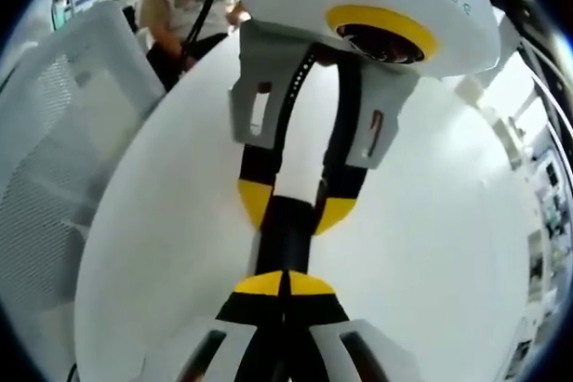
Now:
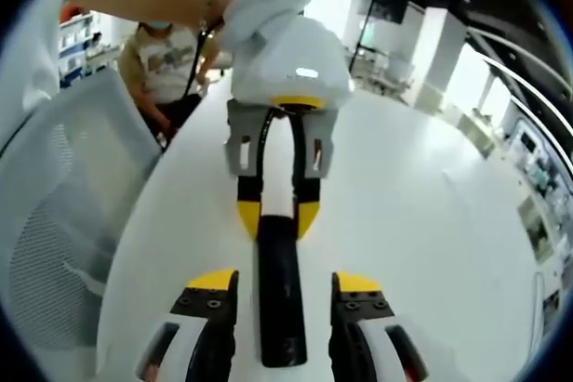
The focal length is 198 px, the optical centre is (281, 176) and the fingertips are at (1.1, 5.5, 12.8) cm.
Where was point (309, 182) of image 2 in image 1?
[350, 171]
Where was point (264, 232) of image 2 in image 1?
[271, 224]
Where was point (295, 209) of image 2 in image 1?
[320, 198]
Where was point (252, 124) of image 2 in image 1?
[279, 65]
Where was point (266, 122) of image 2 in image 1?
[303, 65]
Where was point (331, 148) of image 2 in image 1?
[395, 130]
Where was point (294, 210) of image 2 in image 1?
[318, 198]
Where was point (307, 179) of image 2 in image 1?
[348, 167]
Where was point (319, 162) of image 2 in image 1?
[372, 146]
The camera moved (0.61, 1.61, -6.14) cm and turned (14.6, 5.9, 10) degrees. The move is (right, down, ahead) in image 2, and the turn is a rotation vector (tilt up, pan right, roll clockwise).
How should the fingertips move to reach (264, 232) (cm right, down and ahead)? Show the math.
In image 1: (271, 224)
Lens distortion: small
Without the rotation = (271, 224) rotated by (-14.6, -5.9, -10) degrees = (263, 286)
Shift in y = 286 − 232 = 54 px
Pixels from centre = 286 − 176 = 110 px
Depth = (focal length × move down − pixels from centre × move ahead) / shift = (198 × 1.61 − 110 × (-6.14)) / 54 = (318.78 − (-675.4)) / 54 = 994.18 / 54 = 18.4 cm
Right of the camera ≈ -1.6 cm
Down from the camera ≈ 5.4 cm
From the fingertips = (right, down, depth) − fingertips = (-1.6, 5.4, 18.4) − (1.1, 5.5, 12.8) = (-2.7, -0.1, 5.6) cm
Would closing now pinch that exact spot? no
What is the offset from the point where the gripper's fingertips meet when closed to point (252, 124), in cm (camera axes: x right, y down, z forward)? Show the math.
In image 1: (279, 65)
Lens distortion: too large to triangulate
Estimated depth ≈ 15.6 cm
Right of the camera ≈ -2.4 cm
Down from the camera ≈ -4.3 cm
From the fingertips = (right, down, depth) − fingertips = (-2.4, -4.3, 15.6) − (1.1, 5.5, 12.8) = (-3.5, -9.8, 2.8) cm
Would closing now pinch that exact spot? no
